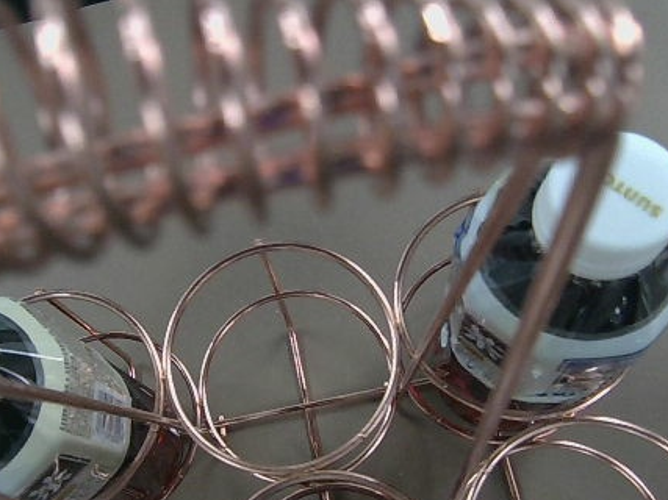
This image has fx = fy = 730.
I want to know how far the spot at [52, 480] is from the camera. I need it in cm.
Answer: 20.2 centimeters
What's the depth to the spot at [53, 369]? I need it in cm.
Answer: 19.7 centimeters
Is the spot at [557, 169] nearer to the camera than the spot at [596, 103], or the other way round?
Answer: the spot at [596, 103]
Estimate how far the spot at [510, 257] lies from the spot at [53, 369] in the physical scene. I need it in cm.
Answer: 12.8 centimeters
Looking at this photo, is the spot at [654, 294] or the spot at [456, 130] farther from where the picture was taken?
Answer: the spot at [654, 294]
